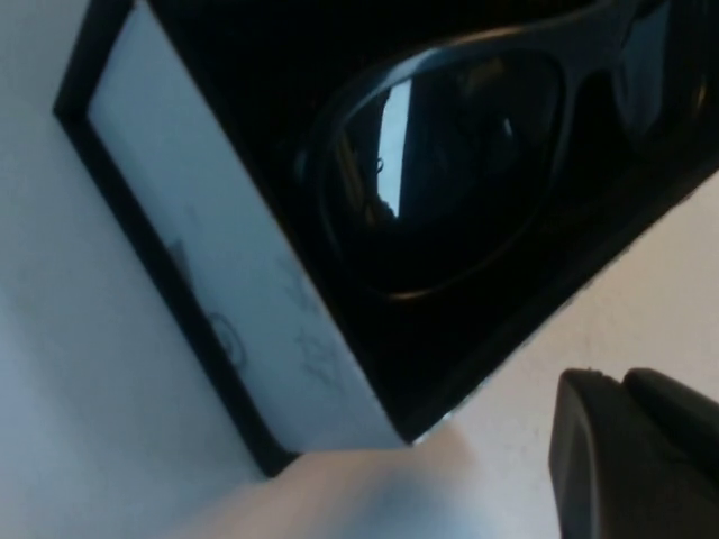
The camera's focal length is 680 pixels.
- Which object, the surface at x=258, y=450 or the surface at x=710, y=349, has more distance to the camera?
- the surface at x=710, y=349
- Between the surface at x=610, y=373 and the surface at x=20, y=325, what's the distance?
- 126 mm
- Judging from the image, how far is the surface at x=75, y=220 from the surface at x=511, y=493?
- 98 mm
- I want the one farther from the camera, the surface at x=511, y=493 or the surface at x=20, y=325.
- the surface at x=511, y=493
